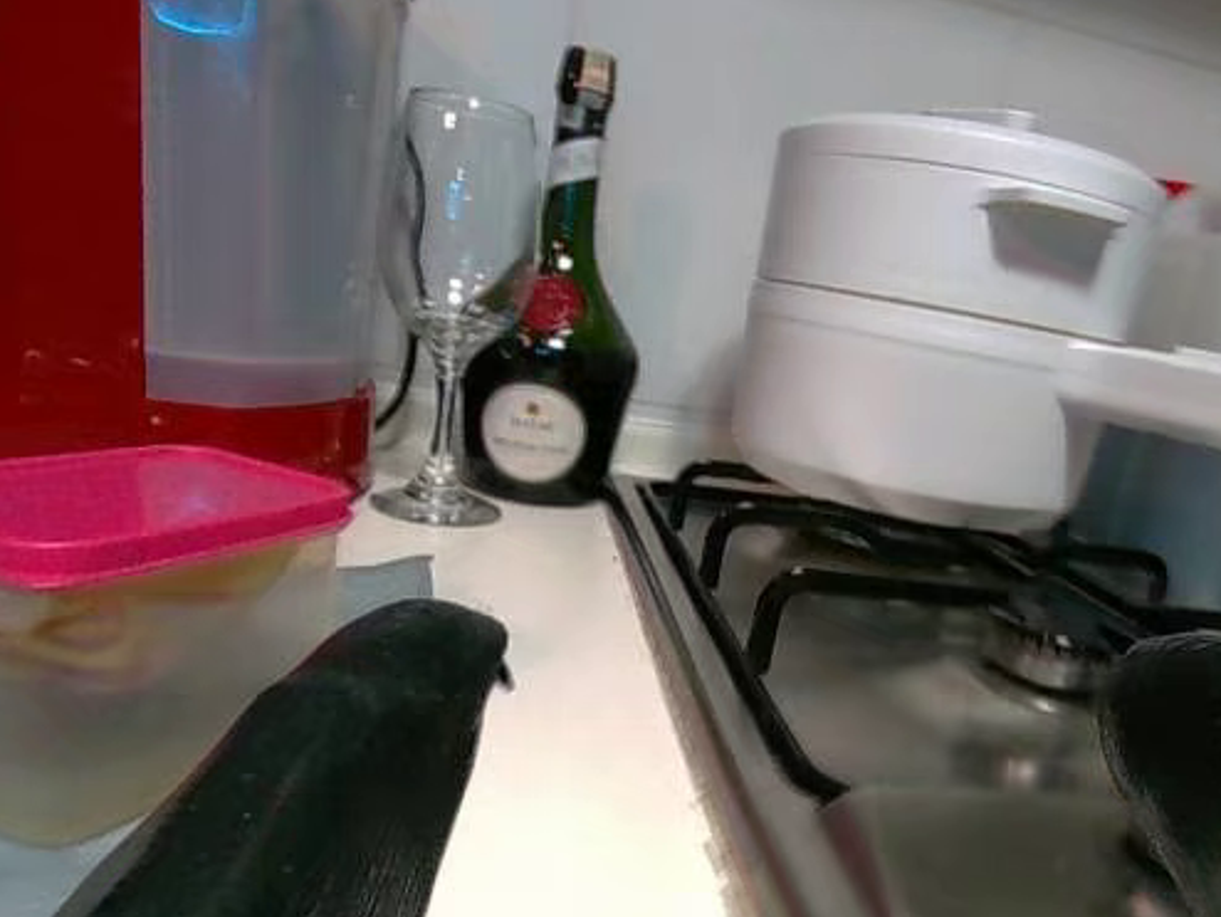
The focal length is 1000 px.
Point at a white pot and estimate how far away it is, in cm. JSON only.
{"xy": [942, 211], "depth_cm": 42.6}
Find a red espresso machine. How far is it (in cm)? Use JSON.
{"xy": [169, 144], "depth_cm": 38.1}
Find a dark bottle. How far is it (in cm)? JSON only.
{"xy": [547, 391], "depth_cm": 54.4}
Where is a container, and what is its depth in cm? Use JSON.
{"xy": [129, 589], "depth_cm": 20.0}
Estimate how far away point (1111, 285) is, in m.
0.445
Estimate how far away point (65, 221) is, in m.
0.382
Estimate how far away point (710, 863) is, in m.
0.248
